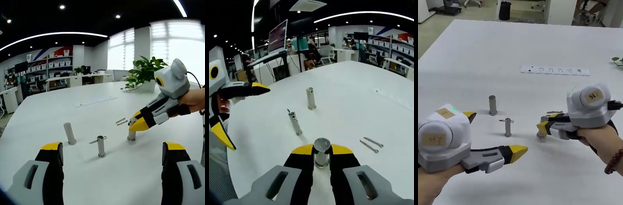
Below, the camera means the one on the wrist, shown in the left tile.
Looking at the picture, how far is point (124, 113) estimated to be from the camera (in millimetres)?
405

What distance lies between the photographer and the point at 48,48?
3.998 meters

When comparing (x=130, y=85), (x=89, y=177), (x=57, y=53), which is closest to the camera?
(x=89, y=177)

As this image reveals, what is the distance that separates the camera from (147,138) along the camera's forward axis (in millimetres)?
239

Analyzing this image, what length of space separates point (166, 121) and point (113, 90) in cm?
58.0

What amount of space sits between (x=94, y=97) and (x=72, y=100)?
0.153 metres

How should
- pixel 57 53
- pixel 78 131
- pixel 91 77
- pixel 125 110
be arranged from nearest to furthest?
pixel 78 131 < pixel 125 110 < pixel 91 77 < pixel 57 53

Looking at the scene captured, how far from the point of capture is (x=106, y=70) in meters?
4.275

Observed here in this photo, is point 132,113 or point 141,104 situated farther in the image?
point 141,104

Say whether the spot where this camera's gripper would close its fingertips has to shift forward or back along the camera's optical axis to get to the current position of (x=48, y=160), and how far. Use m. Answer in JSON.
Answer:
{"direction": "back", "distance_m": 0.054}

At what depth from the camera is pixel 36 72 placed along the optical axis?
3879mm

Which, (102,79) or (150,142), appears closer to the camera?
(150,142)

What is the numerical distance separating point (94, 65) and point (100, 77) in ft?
8.059

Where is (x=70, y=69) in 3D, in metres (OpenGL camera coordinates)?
(-1.874, 1.961, -4.852)

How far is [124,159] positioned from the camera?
181 mm

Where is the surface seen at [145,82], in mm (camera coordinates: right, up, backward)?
(405, 196, -777)

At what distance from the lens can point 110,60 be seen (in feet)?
13.672

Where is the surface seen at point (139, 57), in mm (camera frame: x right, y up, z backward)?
(1234, 1559, -2604)

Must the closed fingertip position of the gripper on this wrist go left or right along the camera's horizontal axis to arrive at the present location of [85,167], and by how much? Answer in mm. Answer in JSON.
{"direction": "left", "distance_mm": 55}

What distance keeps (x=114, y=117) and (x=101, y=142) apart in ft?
0.677

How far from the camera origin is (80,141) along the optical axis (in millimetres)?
246

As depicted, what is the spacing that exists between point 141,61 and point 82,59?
520.8 cm

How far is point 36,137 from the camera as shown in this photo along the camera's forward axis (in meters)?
0.236

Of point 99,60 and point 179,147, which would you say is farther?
point 99,60

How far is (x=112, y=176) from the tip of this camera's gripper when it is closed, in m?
0.095

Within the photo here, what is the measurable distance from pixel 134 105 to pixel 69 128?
15.03 inches

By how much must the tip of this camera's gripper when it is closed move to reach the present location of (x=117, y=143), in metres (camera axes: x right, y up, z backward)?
(0.026, -0.055, -0.121)
